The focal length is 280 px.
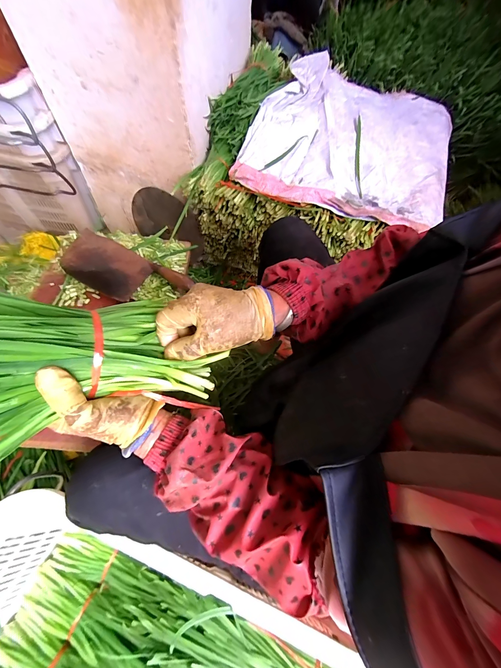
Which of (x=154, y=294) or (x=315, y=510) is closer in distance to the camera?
(x=315, y=510)

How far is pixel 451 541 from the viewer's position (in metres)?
0.143

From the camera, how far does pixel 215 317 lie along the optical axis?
27.1 centimetres

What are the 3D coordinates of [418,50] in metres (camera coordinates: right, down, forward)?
(0.558, -0.944, 0.927)

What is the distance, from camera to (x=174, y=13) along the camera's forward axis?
493mm

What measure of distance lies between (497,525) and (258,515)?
0.180 m

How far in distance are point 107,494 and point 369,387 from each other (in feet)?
1.046

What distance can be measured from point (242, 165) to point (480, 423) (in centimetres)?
73.1

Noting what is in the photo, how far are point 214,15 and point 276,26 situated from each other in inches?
51.32

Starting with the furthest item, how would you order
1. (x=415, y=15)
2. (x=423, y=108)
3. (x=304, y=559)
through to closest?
(x=415, y=15), (x=423, y=108), (x=304, y=559)

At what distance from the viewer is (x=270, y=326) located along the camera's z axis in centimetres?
28.7

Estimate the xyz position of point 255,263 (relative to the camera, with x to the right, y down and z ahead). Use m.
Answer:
(0.017, -0.228, 0.905)

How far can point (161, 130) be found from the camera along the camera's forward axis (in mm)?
672

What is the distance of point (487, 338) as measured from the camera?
7.31 inches

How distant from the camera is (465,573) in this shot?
0.131 meters

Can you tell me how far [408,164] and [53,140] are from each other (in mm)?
933

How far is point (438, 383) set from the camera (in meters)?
0.197

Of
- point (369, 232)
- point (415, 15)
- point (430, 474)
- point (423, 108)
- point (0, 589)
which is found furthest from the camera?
point (415, 15)

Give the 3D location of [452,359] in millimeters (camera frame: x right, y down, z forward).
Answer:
(144, 19, 199)

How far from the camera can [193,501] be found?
26.8 cm

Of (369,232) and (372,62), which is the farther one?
(372,62)

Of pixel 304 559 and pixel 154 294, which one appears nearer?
pixel 304 559

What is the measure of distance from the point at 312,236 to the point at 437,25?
1182 millimetres
